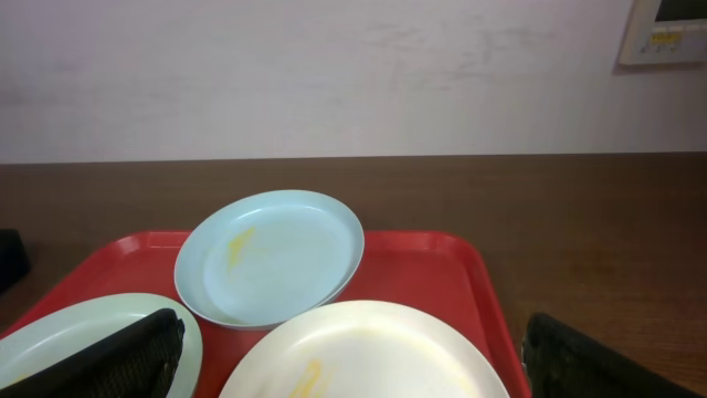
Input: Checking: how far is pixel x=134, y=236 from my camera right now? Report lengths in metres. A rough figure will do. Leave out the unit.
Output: 0.42
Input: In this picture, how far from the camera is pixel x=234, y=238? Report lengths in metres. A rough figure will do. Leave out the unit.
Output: 0.40
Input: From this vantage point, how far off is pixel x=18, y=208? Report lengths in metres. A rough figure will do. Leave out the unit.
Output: 0.53
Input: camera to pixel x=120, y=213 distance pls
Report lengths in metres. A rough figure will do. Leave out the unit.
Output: 0.50
